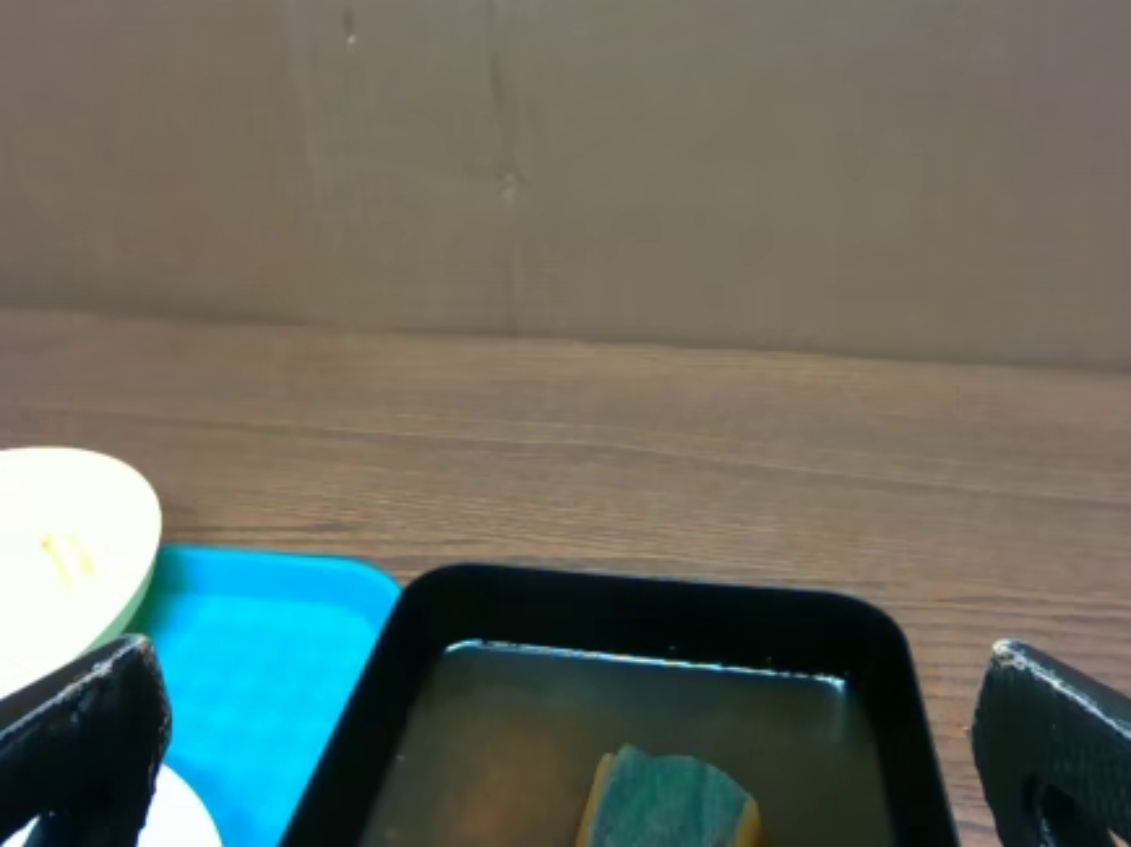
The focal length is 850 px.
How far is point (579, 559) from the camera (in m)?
0.401
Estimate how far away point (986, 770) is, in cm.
9.3
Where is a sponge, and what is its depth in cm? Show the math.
Pixel: (668, 803)
Edges: (590, 796), (749, 796)
Span in pixels = 749 - 590 = 159 px
True span ≈ 5.1 cm
Distance = focal length · true span / span in pixels = 850 · 5.1 / 159 = 27.3 cm
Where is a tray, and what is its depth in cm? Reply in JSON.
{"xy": [540, 665], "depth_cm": 34.1}
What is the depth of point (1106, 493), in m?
0.435
